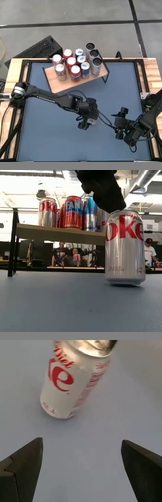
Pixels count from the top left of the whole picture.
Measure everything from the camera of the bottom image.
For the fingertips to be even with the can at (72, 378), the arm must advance 0.06 m.
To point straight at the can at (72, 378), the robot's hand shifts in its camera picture up.
